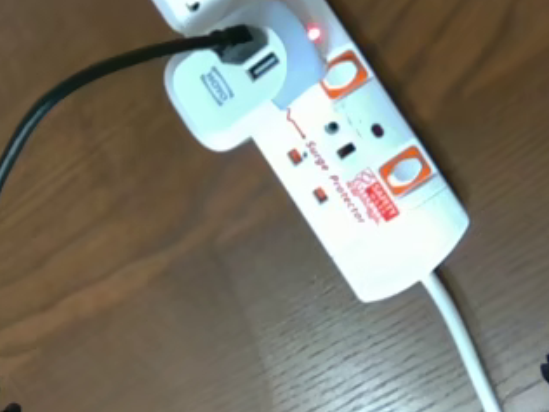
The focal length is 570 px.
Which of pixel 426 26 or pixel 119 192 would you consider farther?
pixel 119 192

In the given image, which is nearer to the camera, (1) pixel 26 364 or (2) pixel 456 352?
(2) pixel 456 352

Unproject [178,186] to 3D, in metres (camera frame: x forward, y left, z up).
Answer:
(0.319, 0.055, 0.011)

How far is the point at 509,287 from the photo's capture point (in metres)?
0.29

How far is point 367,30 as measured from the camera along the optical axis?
0.28 meters

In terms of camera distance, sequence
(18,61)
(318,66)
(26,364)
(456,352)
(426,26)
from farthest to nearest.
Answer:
(26,364) → (18,61) → (456,352) → (426,26) → (318,66)

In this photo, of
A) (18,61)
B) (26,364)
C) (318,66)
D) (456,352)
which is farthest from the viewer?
(26,364)

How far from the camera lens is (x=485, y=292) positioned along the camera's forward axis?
0.962ft

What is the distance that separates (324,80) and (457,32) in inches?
2.82

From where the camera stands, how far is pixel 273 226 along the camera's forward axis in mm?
311

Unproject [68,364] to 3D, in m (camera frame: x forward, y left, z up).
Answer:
(0.355, 0.131, -0.100)

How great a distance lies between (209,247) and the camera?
0.32 metres

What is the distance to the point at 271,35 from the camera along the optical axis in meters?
0.23

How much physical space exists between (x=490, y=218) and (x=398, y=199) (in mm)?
53

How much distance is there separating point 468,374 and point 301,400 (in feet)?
0.30

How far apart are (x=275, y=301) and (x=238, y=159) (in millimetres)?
82

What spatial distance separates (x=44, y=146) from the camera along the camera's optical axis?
0.33 m

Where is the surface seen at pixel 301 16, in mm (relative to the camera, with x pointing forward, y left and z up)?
(263, -13, 89)

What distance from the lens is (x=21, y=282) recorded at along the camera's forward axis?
352mm

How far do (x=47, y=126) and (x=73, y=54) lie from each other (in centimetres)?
4.6

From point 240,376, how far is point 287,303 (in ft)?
0.18

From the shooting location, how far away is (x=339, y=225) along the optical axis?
0.912ft

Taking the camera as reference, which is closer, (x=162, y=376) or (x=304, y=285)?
(x=304, y=285)
